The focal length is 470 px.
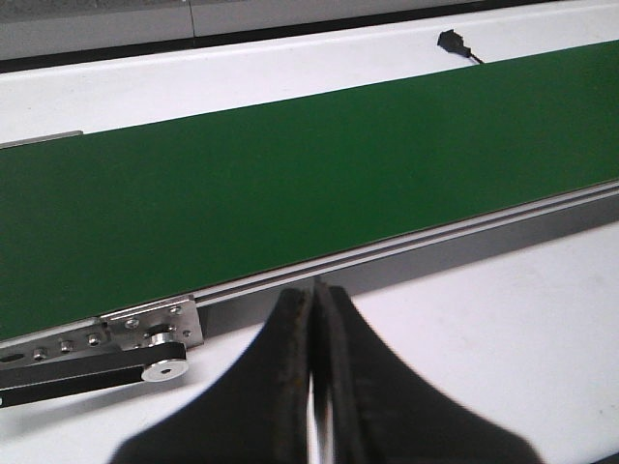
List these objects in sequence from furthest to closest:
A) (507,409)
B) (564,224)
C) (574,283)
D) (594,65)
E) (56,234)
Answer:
(594,65), (564,224), (574,283), (507,409), (56,234)

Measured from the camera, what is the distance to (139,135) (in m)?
0.355

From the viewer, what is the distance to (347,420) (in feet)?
0.229

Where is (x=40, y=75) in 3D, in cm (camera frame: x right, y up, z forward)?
(-27.8, 13.8, 49.2)

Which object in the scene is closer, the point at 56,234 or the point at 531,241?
the point at 56,234

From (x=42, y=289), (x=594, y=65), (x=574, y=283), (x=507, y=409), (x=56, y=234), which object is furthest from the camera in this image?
(x=594, y=65)

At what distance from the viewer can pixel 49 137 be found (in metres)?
0.349

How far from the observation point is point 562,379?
1.097ft

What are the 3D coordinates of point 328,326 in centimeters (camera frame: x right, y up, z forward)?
(0.4, -2.4, 10.0)

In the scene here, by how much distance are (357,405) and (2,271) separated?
0.284 metres

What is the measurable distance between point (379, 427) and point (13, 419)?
32.2 centimetres

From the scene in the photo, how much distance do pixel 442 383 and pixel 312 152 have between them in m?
0.187

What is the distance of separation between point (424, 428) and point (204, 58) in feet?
1.710

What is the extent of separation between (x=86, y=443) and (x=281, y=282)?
0.503 ft

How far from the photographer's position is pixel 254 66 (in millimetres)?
524

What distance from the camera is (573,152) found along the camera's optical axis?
369 millimetres

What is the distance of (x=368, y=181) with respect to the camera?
34.1cm

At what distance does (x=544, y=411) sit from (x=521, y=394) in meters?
0.016

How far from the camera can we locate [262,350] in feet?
0.288

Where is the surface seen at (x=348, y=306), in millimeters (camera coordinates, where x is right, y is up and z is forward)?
(9, -22, 107)

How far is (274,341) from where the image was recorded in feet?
0.300

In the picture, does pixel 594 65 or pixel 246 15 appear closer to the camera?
pixel 594 65
